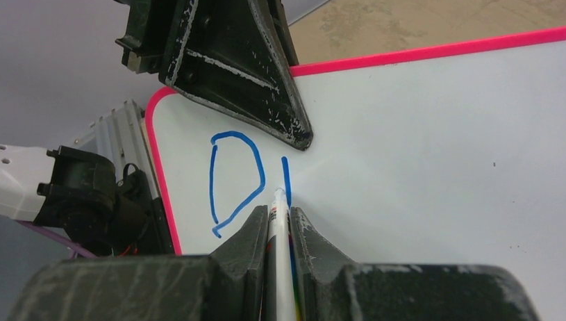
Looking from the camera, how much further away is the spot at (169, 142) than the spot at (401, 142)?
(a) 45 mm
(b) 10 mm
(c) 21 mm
a
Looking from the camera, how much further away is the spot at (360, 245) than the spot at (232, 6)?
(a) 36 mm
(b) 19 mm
a
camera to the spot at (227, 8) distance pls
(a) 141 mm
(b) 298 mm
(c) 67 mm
a
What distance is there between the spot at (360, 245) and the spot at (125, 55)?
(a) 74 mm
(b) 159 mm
b
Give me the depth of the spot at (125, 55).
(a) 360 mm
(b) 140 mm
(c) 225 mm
b
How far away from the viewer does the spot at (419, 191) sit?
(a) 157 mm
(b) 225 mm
a
